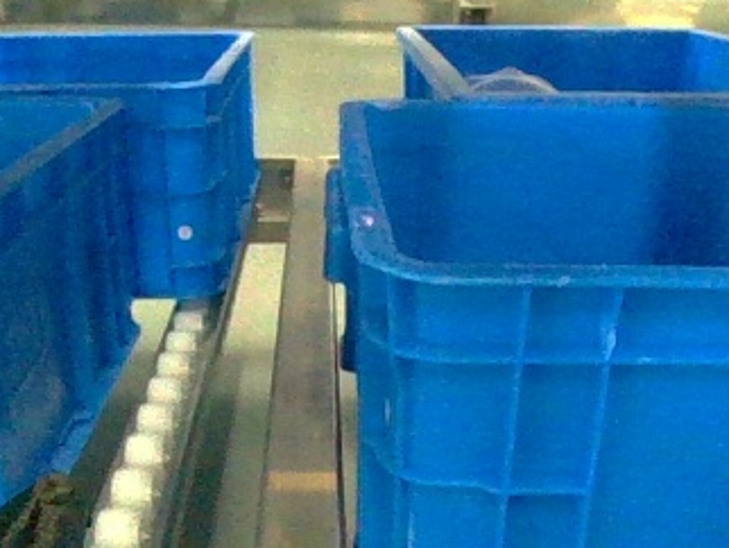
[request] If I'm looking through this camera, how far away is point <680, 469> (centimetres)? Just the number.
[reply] 30.2
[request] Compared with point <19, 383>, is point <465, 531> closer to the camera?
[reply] Yep.
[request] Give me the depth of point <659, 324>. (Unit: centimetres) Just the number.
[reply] 28.2
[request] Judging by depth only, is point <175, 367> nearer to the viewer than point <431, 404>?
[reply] Nope.
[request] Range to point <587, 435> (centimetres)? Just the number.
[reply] 29.6
